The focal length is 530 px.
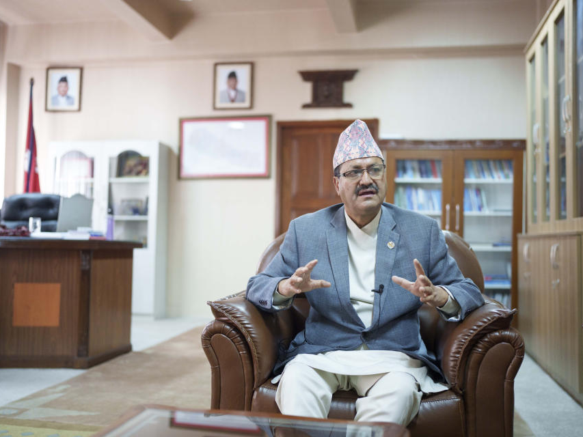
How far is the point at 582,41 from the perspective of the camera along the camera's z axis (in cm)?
282

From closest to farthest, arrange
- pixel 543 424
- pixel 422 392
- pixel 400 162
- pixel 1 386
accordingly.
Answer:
pixel 422 392
pixel 543 424
pixel 1 386
pixel 400 162

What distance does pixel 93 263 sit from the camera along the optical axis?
11.2 feet

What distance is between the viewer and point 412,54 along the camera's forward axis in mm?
5415

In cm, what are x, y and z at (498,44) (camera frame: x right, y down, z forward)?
(200, -169, 507)

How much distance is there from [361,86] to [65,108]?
3376 mm

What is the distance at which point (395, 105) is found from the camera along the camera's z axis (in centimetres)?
541

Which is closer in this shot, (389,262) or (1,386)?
(389,262)

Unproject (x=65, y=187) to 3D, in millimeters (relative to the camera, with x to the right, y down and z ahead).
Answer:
(-2471, -340, 5733)

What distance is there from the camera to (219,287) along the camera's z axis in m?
5.72

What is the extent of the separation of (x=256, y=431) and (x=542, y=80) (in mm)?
3516

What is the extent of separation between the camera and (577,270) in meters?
2.65

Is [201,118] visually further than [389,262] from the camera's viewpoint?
Yes

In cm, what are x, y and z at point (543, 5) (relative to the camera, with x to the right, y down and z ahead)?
(235, -199, 489)

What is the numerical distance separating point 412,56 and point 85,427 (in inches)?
182

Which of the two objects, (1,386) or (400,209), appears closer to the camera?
(400,209)

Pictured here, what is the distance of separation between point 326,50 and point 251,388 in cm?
439

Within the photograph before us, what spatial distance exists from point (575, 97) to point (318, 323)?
7.04 feet

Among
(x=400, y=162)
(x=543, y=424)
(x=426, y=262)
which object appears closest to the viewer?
(x=426, y=262)

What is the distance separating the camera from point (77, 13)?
5.65 meters

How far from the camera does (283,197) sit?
18.5ft

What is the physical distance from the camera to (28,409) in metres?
2.48

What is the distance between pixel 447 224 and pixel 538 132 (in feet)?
4.62
